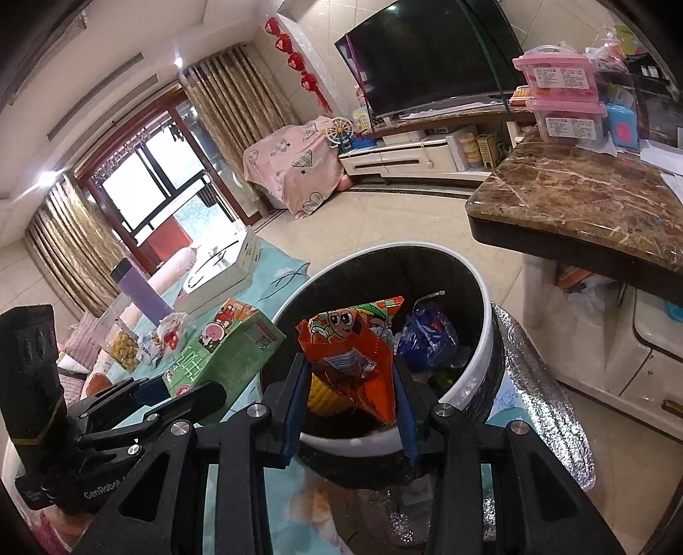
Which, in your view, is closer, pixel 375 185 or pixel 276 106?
pixel 375 185

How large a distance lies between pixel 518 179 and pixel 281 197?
6.072 ft

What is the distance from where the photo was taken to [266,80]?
1988mm

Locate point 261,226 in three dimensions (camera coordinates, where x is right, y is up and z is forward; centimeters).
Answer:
(-80.4, 65.0, 236.7)

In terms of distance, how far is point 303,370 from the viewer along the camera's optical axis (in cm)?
10.5

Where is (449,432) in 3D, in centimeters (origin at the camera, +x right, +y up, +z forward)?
(3.0, -4.0, 6.4)

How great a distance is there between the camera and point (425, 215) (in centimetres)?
116.6

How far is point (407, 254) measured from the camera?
0.217m

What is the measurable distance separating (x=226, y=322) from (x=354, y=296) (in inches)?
5.08

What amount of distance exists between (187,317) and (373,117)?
5.660 feet

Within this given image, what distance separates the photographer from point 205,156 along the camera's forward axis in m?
2.135

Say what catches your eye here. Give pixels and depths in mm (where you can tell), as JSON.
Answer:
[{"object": "marble table", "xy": [589, 205]}, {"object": "orange snack wrapper", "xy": [354, 354], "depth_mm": 108}, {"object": "blue bag", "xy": [427, 337], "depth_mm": 180}]

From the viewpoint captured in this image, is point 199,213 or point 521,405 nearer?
point 521,405

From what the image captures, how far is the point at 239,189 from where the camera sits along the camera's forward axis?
2451 millimetres

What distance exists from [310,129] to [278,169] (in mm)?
463

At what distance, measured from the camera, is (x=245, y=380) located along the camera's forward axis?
0.497 ft

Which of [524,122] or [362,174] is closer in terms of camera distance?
[524,122]

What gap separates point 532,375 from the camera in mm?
297
